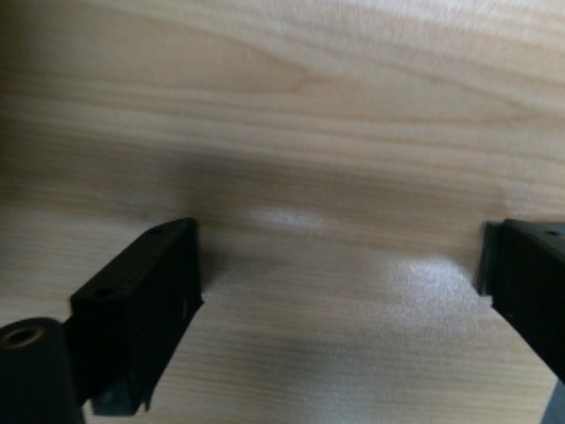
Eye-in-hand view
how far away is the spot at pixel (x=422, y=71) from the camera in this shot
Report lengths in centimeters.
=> 8.8 cm
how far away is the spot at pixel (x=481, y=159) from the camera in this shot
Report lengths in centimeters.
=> 9.4 cm
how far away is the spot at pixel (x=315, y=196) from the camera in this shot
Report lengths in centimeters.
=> 10.0 cm
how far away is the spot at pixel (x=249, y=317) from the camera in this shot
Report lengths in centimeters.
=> 11.2 cm
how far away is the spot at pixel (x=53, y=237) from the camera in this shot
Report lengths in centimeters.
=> 10.7 cm
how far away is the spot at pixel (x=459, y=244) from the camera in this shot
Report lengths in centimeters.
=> 10.2 cm
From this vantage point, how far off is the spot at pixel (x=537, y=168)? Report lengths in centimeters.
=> 9.4 cm
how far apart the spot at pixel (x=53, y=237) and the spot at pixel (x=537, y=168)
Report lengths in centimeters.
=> 12.9 cm
